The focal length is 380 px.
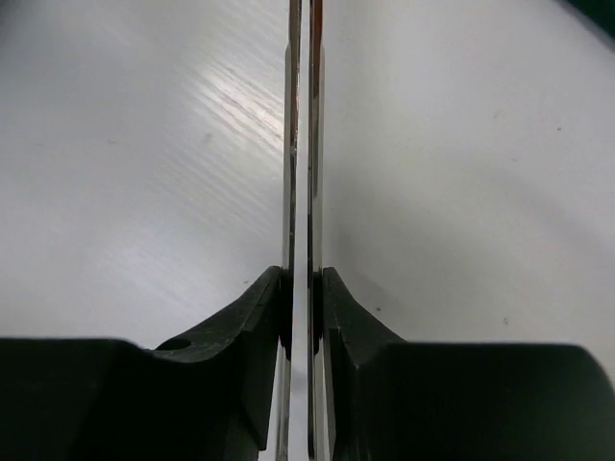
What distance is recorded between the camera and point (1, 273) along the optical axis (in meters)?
0.19

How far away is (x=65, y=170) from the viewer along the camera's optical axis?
7.39 inches

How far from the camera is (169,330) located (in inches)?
7.89

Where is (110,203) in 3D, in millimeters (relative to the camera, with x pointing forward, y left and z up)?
(191, 105, 13)

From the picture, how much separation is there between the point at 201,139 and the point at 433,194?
0.12m

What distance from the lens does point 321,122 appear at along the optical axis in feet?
0.61

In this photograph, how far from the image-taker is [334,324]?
0.09 metres

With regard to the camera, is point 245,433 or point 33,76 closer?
point 245,433

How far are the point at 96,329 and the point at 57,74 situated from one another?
0.429ft

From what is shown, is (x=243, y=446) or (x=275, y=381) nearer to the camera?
(x=243, y=446)

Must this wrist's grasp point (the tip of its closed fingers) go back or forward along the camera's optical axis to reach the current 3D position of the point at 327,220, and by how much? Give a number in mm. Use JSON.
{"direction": "forward", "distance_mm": 45}

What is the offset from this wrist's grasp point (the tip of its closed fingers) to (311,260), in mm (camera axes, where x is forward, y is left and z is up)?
(47, -4, 2)

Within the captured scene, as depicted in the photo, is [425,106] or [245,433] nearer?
[245,433]

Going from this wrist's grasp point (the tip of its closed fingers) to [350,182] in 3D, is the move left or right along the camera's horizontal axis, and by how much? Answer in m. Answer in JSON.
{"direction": "right", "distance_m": 0.023}

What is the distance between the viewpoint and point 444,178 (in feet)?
0.63

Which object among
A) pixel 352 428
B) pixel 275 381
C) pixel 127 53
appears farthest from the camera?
pixel 275 381

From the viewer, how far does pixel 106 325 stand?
0.20 metres

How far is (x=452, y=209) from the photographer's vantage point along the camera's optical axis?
19.4 cm

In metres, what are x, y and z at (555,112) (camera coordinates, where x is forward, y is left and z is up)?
(0.188, -0.121, 0.058)

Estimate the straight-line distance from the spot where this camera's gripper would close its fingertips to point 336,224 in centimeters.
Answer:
5.2

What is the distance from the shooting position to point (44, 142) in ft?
0.61

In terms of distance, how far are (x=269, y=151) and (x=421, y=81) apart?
83mm

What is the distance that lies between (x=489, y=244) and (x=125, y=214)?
189 millimetres

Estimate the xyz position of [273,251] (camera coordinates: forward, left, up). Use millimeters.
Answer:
(196, 22, -12)

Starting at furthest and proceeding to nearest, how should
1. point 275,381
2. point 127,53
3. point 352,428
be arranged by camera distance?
point 275,381, point 127,53, point 352,428

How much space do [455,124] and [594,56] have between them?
7.6cm

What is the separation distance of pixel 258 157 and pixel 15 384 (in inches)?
6.47
